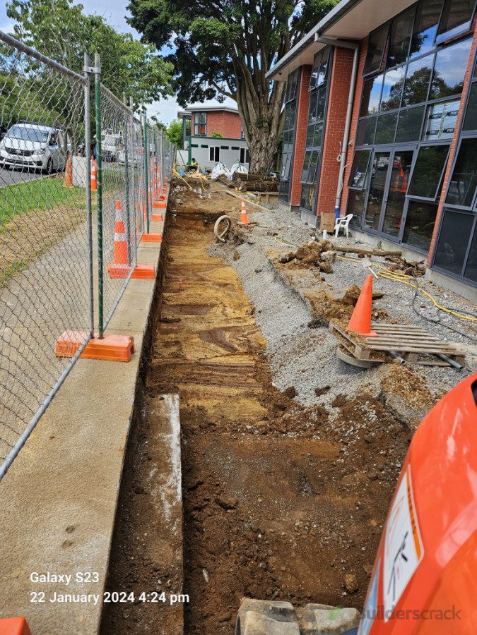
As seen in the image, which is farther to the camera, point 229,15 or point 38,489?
point 229,15

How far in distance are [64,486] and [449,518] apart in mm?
1967

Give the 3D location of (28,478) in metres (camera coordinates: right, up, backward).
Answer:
(-1.11, -0.85, -2.25)

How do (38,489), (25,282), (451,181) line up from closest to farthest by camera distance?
(38,489) < (25,282) < (451,181)

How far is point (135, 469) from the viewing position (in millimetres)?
2684

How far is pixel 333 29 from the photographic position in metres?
10.6

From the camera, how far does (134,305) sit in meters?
5.04

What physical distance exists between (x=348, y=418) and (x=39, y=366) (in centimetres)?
272

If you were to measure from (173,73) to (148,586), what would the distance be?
30.8m

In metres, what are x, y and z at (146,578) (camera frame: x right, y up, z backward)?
(-0.44, -1.25, -2.02)

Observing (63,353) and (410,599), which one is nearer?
(410,599)

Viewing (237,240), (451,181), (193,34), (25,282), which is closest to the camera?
(25,282)

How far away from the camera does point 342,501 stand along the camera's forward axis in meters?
3.10

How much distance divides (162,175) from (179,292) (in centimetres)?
809

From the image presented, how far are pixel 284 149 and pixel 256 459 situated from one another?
16774mm

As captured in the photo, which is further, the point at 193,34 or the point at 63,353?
the point at 193,34

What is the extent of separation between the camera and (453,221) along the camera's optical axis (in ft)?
23.0

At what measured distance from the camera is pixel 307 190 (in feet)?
48.4

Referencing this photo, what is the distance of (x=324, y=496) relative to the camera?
317 centimetres

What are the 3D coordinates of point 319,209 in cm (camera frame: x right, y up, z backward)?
(252, 335, -1312)

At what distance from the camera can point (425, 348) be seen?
4.29m

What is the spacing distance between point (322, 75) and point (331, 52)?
1003 millimetres

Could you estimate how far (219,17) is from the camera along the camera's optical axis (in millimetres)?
23812
